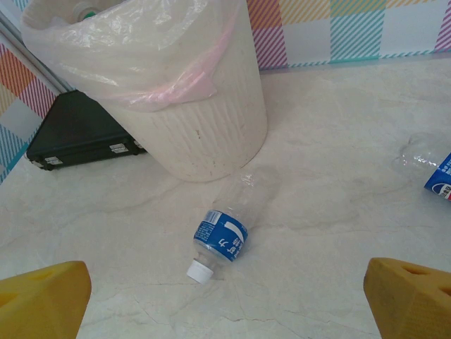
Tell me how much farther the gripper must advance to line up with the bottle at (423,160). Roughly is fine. 23cm
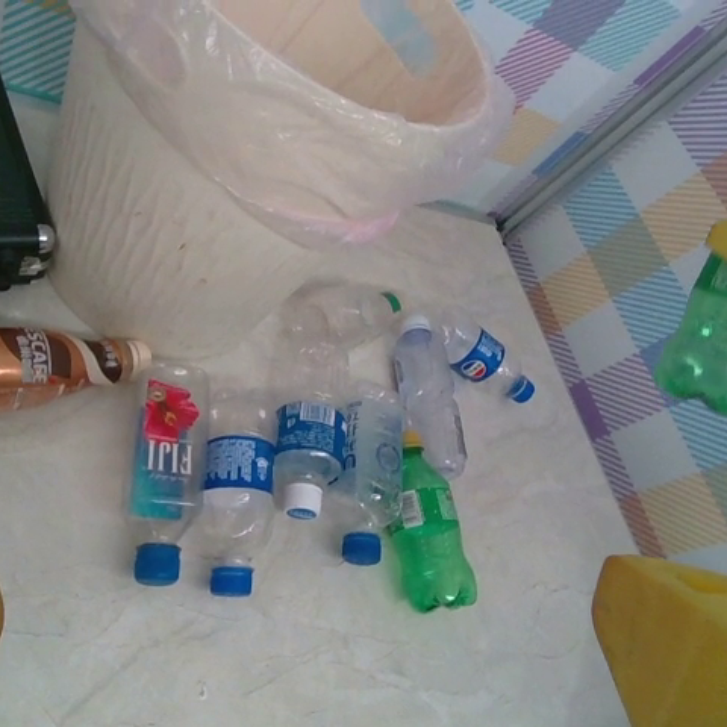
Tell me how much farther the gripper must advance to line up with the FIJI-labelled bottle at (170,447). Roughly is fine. 29cm
